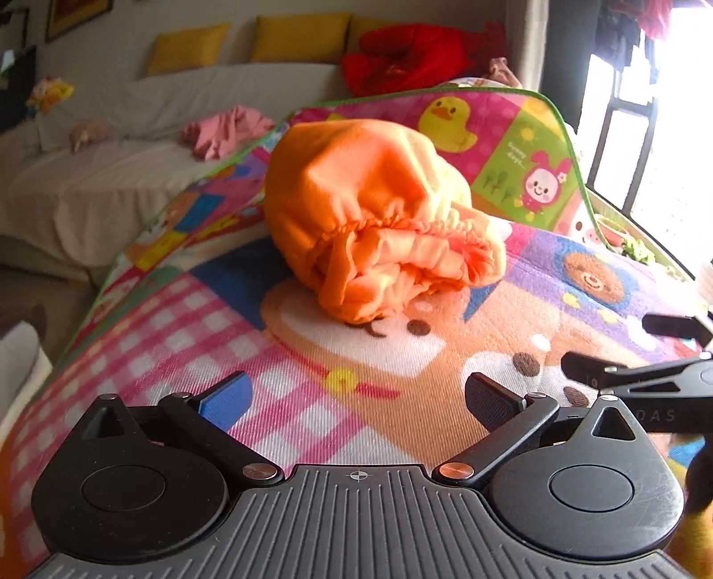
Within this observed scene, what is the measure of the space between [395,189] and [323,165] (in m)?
0.050

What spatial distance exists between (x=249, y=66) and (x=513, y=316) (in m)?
1.277

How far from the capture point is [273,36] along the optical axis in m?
0.998

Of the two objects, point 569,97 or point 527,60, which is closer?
point 527,60

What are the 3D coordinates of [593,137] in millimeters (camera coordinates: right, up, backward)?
(2358, 1552, -2406)

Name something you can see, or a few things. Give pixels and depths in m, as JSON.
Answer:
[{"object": "covered sofa", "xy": [133, 147], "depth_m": 0.880}, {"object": "red garment", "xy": [410, 55], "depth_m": 0.834}, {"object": "pink garment", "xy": [227, 132], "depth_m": 0.805}, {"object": "colourful cartoon play mat", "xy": [311, 427], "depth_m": 0.149}, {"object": "orange garment", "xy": [379, 218], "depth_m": 0.193}]

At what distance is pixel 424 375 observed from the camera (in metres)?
0.184

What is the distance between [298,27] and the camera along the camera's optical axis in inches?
38.84

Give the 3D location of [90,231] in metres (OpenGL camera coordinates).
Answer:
(-0.758, 0.177, -0.712)

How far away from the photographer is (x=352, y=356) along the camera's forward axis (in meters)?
0.190

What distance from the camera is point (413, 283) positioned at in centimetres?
21.8

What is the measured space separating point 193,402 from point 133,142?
4.314 ft

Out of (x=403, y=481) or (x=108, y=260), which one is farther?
(x=108, y=260)

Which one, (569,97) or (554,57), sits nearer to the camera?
(554,57)

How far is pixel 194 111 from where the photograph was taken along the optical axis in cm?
105.2

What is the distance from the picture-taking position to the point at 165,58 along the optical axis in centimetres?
102.1

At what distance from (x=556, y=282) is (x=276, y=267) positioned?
0.258m

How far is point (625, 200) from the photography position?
80.53 inches
